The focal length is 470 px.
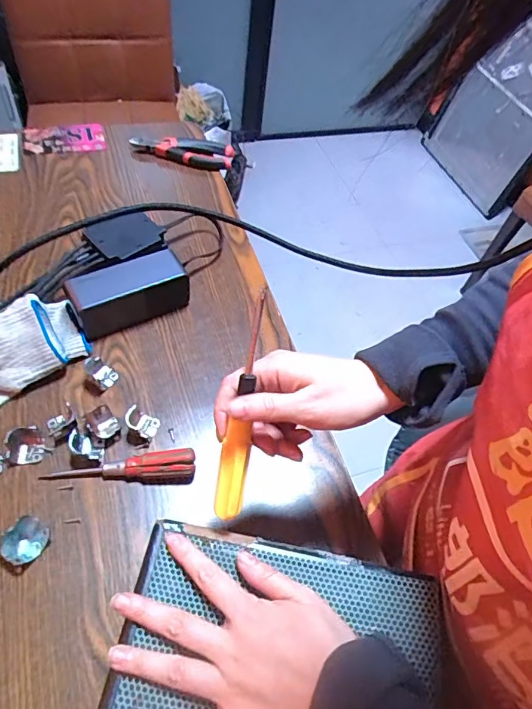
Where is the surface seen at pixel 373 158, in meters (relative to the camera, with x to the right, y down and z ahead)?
(0.449, -0.819, 1.966)

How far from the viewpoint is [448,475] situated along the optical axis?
35.0 cm

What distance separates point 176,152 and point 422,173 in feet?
5.160

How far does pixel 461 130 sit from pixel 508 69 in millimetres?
268

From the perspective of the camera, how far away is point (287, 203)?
1.874 meters

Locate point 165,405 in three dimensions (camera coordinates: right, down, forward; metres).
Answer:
(-0.103, 0.052, 0.485)

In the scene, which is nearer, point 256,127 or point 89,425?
point 89,425

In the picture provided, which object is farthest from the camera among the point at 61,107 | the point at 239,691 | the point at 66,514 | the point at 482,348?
the point at 61,107

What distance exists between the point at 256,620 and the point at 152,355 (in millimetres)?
308

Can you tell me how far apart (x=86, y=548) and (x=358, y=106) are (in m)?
2.398

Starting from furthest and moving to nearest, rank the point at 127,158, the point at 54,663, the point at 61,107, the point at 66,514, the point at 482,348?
the point at 61,107 → the point at 127,158 → the point at 66,514 → the point at 54,663 → the point at 482,348

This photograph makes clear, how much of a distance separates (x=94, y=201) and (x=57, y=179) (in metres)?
0.065

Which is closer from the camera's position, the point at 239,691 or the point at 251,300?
the point at 239,691

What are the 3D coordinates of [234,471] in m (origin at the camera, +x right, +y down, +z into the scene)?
(-0.021, 0.079, 0.317)

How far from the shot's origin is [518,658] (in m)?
0.260

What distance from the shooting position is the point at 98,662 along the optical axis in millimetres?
355

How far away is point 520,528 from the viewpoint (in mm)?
206

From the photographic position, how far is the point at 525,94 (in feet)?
5.231

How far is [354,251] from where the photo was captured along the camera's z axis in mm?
1984

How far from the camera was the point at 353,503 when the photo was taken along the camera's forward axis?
452 millimetres

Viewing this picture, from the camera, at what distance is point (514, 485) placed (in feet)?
0.686

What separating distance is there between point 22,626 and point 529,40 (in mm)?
1999
